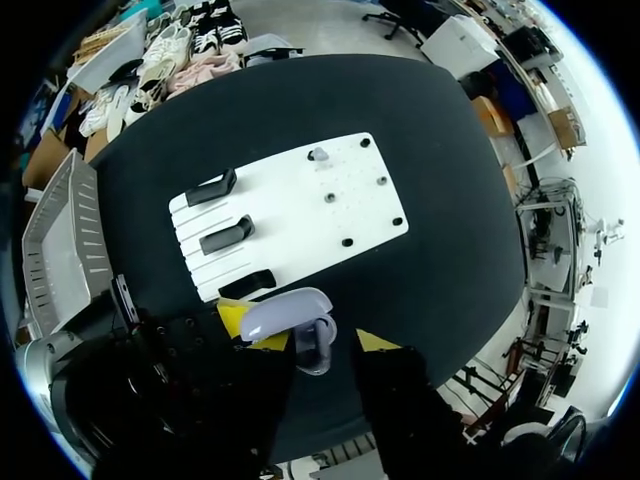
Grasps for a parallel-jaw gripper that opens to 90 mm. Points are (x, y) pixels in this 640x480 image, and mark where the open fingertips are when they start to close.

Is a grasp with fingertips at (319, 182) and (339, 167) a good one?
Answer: No

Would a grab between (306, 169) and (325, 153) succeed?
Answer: Yes

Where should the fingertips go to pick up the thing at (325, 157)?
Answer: [[306, 149], [327, 172]]

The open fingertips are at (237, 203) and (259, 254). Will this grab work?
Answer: Yes

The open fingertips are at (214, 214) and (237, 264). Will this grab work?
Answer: Yes

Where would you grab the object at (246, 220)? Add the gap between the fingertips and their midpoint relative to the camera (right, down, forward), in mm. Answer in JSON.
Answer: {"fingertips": [[223, 220], [237, 253]], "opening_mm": 43, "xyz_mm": [-110, -17, 229]}

